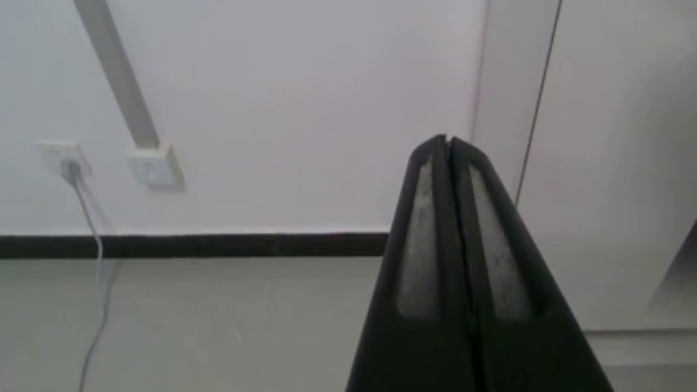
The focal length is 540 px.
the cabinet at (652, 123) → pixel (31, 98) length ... 869 millimetres.
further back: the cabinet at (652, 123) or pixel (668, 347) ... Pixel (668, 347).
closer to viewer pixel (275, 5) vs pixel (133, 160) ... Pixel (275, 5).
